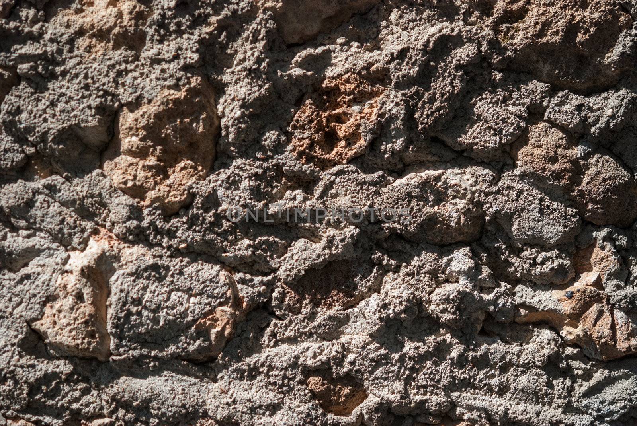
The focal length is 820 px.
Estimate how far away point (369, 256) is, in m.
0.91
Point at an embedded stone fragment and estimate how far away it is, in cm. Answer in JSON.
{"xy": [164, 146], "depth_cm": 89.7}
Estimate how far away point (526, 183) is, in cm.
88.0
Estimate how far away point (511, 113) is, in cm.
87.4
